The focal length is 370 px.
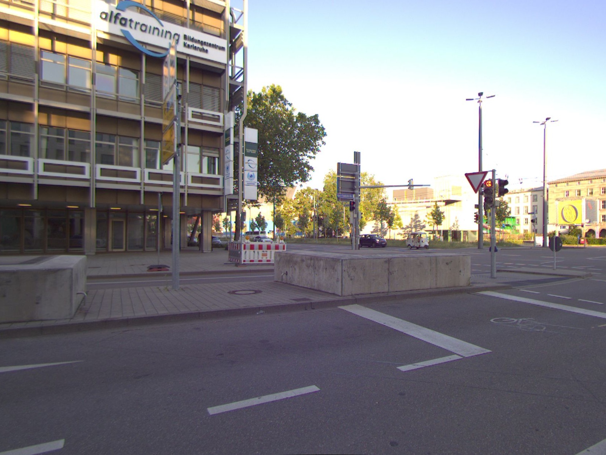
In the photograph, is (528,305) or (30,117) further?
(30,117)

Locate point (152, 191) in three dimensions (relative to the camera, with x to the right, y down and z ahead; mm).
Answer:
(-9425, -2184, 24164)

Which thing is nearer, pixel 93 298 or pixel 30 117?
pixel 93 298

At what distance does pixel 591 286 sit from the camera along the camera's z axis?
30.6 ft

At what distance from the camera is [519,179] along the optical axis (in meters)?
39.5

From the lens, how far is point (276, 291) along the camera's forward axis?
808cm

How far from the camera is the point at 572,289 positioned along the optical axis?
8866 millimetres

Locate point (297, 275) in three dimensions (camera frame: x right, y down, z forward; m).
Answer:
(-0.13, 1.16, 9.32)

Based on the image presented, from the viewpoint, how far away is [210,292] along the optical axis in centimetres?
804

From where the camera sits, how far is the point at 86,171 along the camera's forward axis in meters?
21.5

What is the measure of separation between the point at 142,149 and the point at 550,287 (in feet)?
75.8

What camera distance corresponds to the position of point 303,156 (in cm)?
3604

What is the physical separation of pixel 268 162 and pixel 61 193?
1703cm

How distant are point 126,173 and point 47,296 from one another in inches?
777

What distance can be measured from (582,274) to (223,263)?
14.3 metres

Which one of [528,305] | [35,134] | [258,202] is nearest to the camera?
[528,305]

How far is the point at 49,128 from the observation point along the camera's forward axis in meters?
22.7

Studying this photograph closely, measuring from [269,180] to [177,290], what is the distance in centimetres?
3944

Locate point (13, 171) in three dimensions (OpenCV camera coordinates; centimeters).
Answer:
(-1521, -286, 2077)

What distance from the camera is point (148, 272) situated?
1445 centimetres

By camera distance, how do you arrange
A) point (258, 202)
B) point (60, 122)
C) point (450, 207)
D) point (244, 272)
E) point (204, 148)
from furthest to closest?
point (450, 207)
point (258, 202)
point (204, 148)
point (60, 122)
point (244, 272)

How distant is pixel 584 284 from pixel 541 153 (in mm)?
39587
